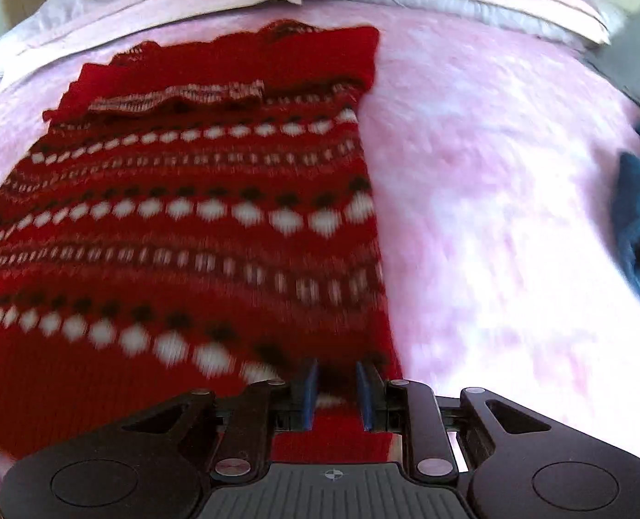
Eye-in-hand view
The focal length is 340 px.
<question>Please determine how far apart point (269, 296) and point (500, 148) are. Report lengths in cm.</question>
<answer>25.3 cm</answer>
<question>How far into the scene is point (500, 148), counting from the camera in cm?</question>
<answer>27.7 cm</answer>
<question>How much distance separates the camera from point (486, 167) in cm?</question>
<answer>26.0 cm</answer>
